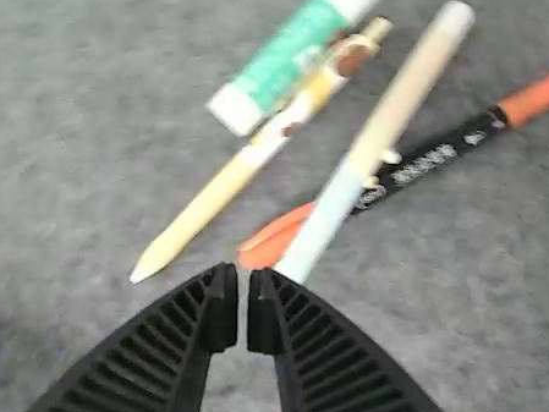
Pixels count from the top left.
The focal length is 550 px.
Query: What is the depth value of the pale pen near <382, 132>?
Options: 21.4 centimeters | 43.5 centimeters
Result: 21.4 centimeters
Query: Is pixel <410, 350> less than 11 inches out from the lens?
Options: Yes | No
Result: Yes
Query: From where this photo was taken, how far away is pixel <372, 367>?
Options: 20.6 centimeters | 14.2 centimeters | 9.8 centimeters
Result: 9.8 centimeters
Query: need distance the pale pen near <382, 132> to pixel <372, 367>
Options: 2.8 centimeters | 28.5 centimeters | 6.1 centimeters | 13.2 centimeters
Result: 13.2 centimeters
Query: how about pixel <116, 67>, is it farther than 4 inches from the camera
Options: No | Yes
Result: Yes
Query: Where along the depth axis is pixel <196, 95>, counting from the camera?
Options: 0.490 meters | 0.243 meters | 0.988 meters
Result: 0.243 meters
